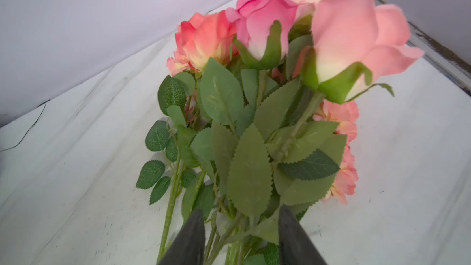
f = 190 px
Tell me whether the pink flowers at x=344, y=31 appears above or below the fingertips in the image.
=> In the image, the pink flowers at x=344, y=31 is above the fingertips.
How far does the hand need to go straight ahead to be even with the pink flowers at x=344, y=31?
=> The pink flowers at x=344, y=31: 6.7 centimeters.
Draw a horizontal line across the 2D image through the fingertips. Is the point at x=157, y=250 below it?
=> Yes.
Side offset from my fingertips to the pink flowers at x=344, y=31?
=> I'd say 6.6 centimeters right.
